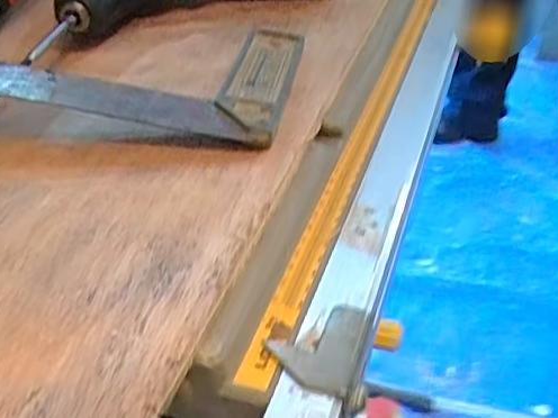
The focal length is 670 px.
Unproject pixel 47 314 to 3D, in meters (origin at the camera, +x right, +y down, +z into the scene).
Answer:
(-0.084, 0.038, 0.239)

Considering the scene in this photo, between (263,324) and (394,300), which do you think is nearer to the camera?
(263,324)

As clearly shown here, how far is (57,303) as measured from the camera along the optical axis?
0.24m

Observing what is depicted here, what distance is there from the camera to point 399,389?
123.7 cm

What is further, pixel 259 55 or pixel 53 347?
pixel 259 55

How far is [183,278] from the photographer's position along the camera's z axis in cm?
25.2

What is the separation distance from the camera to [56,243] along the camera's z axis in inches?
10.74

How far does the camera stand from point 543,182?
2.00m

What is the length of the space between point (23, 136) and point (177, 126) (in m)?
0.09

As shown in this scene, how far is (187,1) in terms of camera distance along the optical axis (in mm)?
493

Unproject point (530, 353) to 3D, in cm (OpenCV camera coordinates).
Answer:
(51.1, 29.4, 137.1)

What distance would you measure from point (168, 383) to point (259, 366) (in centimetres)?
4.5

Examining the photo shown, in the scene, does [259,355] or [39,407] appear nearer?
[39,407]

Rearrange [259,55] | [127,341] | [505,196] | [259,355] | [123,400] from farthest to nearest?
[505,196] > [259,55] > [259,355] > [127,341] > [123,400]

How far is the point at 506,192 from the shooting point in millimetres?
1942

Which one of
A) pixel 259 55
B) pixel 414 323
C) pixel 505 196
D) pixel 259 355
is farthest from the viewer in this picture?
pixel 505 196

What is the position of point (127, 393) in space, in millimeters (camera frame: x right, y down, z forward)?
(-48, 58, 208)

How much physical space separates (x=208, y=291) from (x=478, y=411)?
1135 mm

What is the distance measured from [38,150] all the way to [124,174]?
5.9 cm

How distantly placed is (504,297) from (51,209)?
1406mm

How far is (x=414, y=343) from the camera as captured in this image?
1355mm

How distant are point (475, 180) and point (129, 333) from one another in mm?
1885

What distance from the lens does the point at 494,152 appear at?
2.26 m
